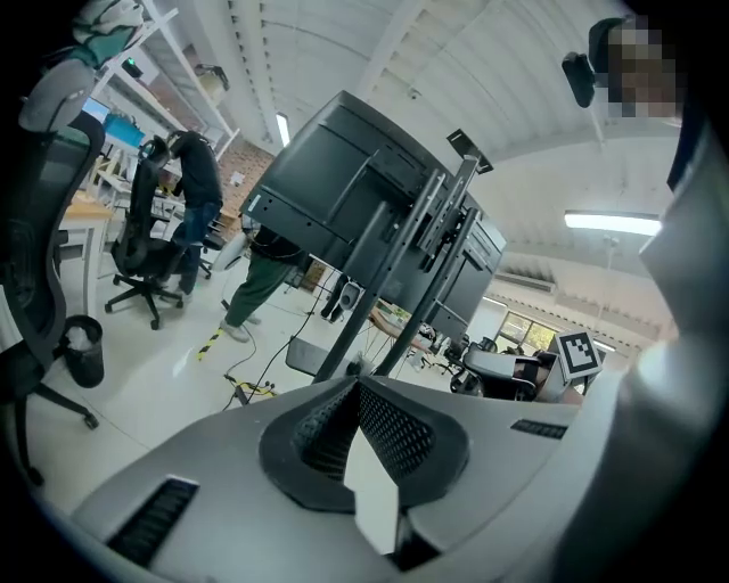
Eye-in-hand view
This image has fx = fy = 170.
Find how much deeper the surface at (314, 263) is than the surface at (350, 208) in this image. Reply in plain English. Roughly 3.31 m farther from the camera.
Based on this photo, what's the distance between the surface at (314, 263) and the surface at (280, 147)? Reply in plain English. Around 2.85 m.
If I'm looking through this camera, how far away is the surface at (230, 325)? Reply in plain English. I'd estimate 1.31 m.
